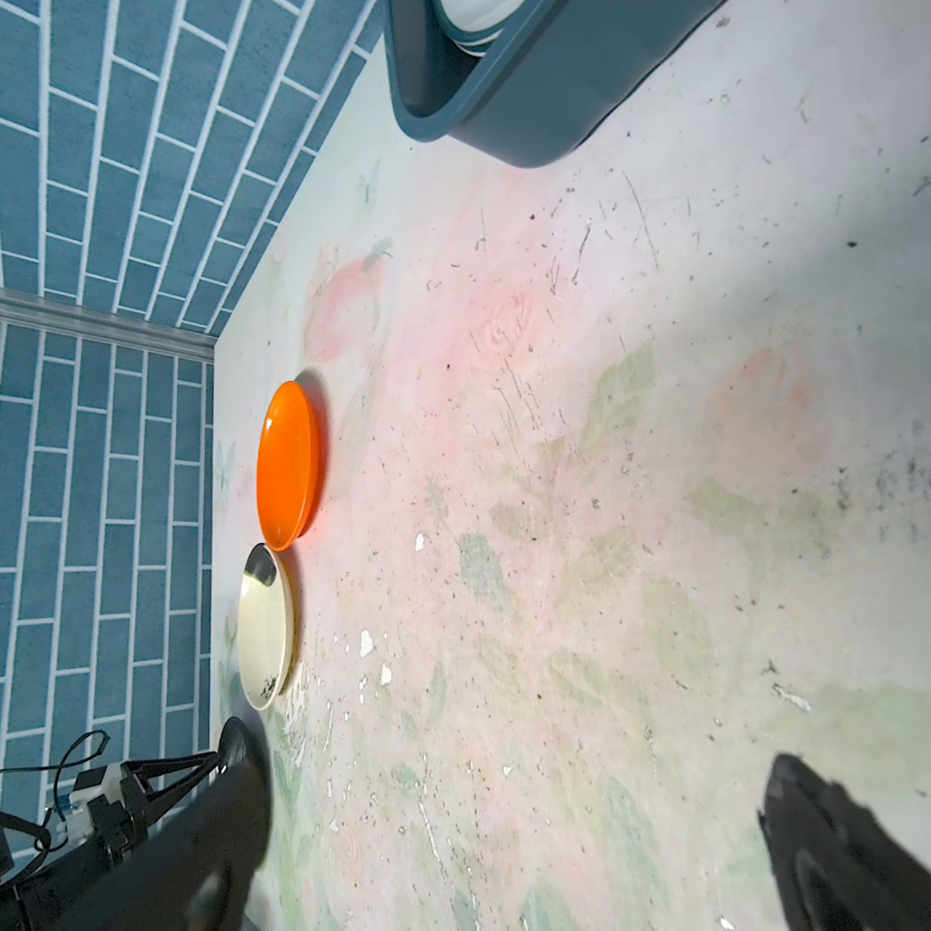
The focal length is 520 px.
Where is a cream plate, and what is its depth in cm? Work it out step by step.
Pixel: (267, 625)
Endpoints: (260, 710), (269, 549)
Apparent span = sqrt((269 - 260)^2 + (710 - 549)^2) = 161 px
Actual span: about 16.0 cm
Distance from the camera = focal length * actual span / apparent span = 520 * 16.0 / 161 = 51.7 cm
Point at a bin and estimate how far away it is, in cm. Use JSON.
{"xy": [520, 105], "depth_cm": 21.3}
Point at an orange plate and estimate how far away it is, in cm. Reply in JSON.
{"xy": [288, 464], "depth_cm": 51.9}
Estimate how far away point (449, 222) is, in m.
0.337
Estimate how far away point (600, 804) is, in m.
0.221
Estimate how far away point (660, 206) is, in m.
0.216
